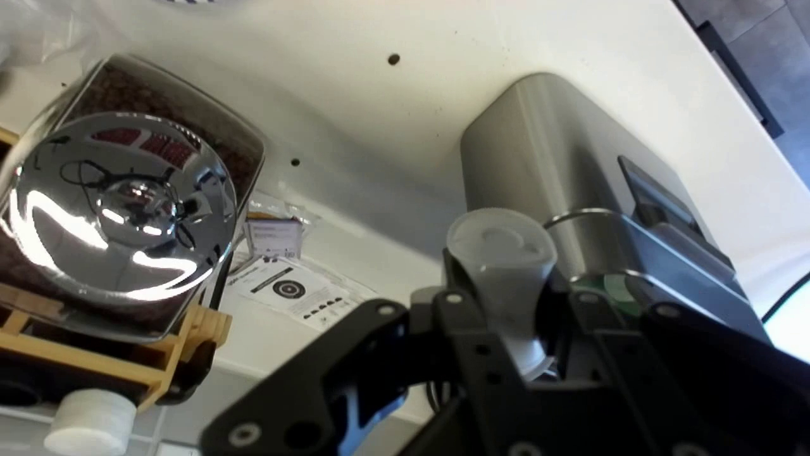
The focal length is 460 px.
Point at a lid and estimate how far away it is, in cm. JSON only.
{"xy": [122, 198], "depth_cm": 29.4}
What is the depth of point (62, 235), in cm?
28.1
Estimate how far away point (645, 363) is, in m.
0.093
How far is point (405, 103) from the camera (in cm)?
42.1
